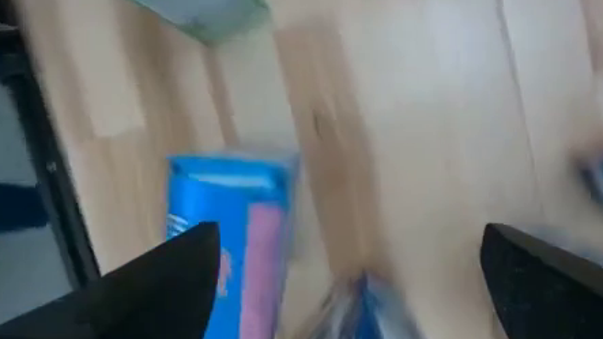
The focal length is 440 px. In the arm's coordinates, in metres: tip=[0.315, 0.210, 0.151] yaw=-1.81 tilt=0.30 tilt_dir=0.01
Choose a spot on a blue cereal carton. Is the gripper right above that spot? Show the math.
Blue cereal carton: pixel (230, 185)
Where the gripper would land: (348, 178)
Error right in the picture ≈ -0.039 m
Error up in the picture ≈ 0.010 m
Picture right, in the arm's axes = (cos(yaw), sin(yaw)) = (cos(-1.81), sin(-1.81)) = (-0.237, -0.972)
Picture up, in the arm's axes = (-sin(yaw), cos(yaw)) = (0.972, -0.237)
Move = error right * picture right + error up * picture up = -0.039 * (-0.237, -0.972) + 0.010 * (0.972, -0.237) = (0.019, 0.036) m
New position = tip + move = (0.315, 0.210) + (0.019, 0.036) = (0.334, 0.246) m
Distance to move = sqrt(0.019^2 + 0.036^2) = 0.041 m
Lined up (within 0.02 m)? 0.041 >= 0.02, so no
